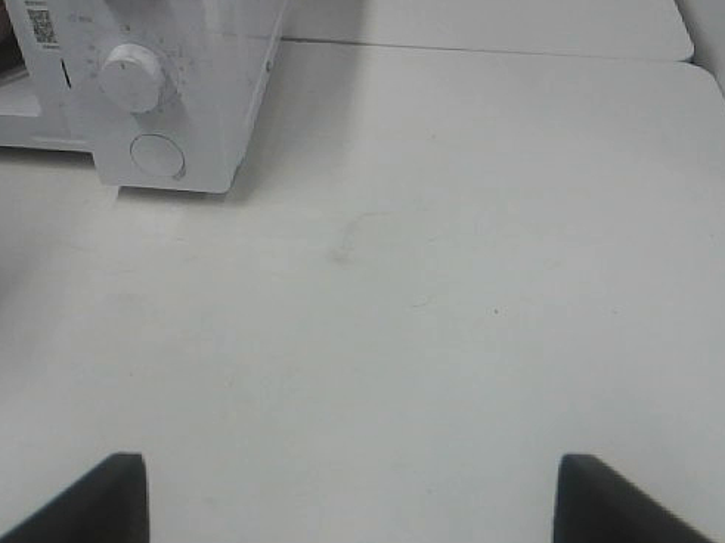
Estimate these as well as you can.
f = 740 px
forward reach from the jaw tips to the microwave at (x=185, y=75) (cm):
37.7
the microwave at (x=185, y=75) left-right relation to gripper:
left
